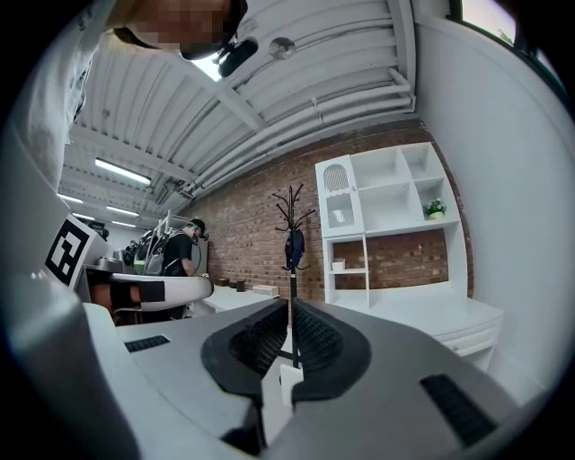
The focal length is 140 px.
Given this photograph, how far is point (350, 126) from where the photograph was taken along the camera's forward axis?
4.416ft

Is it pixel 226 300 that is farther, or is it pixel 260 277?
pixel 260 277

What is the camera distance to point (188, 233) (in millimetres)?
1237

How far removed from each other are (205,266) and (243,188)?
153.1 centimetres

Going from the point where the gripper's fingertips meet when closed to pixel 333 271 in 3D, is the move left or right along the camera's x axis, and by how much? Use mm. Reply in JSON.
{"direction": "right", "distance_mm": 333}

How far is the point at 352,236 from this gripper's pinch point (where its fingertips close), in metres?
0.929

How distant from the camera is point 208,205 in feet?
8.649

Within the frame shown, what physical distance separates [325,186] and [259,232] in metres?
1.066

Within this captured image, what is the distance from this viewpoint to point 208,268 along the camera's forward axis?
225.3cm

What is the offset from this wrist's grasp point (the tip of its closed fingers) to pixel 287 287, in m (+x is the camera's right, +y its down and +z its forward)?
(-0.002, 0.582, 1.325)

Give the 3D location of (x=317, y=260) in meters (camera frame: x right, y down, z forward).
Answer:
(0.289, 0.308, 1.329)

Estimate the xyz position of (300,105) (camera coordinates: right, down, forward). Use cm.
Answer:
(15.5, -164.6, 141.9)

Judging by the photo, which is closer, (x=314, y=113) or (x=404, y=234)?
(x=404, y=234)

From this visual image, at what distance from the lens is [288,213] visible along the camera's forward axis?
1.191 meters

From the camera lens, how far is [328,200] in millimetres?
1044

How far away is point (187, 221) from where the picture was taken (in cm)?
248.4

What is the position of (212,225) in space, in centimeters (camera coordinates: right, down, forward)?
(-146.5, -8.4, 241.5)

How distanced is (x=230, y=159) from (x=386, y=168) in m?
2.146

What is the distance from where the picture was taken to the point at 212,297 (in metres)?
1.226

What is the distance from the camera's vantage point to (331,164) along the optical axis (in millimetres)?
1075

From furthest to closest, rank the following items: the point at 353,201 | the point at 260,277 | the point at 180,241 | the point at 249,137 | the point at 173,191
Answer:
1. the point at 173,191
2. the point at 249,137
3. the point at 260,277
4. the point at 180,241
5. the point at 353,201

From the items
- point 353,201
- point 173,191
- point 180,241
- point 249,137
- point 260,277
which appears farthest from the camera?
point 173,191

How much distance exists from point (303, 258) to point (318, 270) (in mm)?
208

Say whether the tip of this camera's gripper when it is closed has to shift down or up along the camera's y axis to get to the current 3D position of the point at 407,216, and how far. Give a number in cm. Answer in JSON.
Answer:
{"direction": "up", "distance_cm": 16.3}

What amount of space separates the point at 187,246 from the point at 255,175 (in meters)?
1.457

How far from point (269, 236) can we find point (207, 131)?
1932 mm
